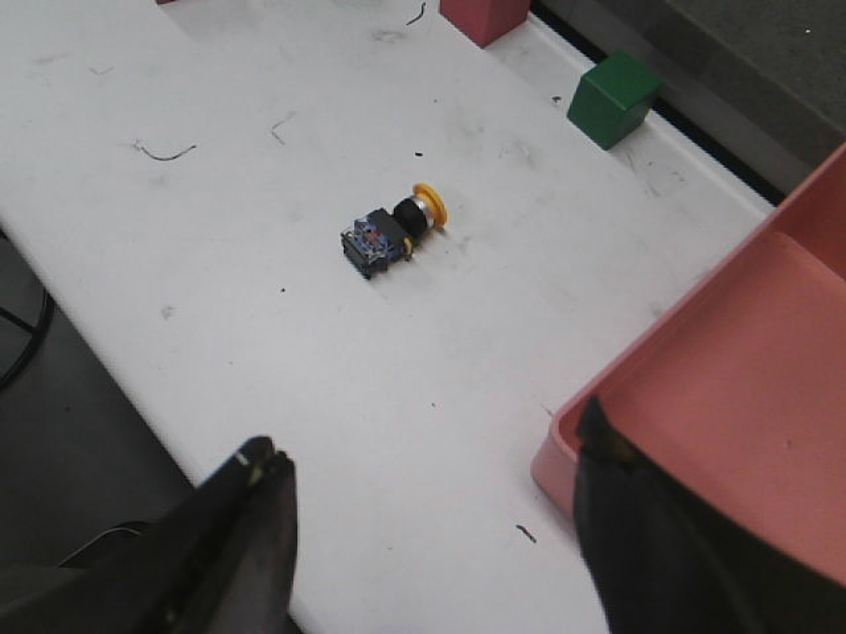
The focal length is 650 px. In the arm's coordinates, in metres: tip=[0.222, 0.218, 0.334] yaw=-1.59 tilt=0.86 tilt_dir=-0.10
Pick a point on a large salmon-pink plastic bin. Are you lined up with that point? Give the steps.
Large salmon-pink plastic bin: at (730, 392)
Spot straight below the gripper: (388, 605)
Error right in the image ≈ 0.236 m
Error up in the image ≈ 0.134 m
Image right, in the arm's axes = (cos(yaw), sin(yaw)) = (cos(-1.59), sin(-1.59)) = (-0.019, -1.000)
Image up, in the arm's axes = (-sin(yaw), cos(yaw)) = (1.000, -0.019)
Move = error right * image right + error up * image up = 0.236 * (-0.019, -1.000) + 0.134 * (1.000, -0.019) = (0.130, -0.239) m
Target = tip + move = (0.222, 0.218) + (0.130, -0.239) = (0.352, -0.021) m
Distance to move = sqrt(0.130^2 + (-0.239)^2) = 0.272 m
Lined up (within 0.02 m)? 0.272 >= 0.02, so no
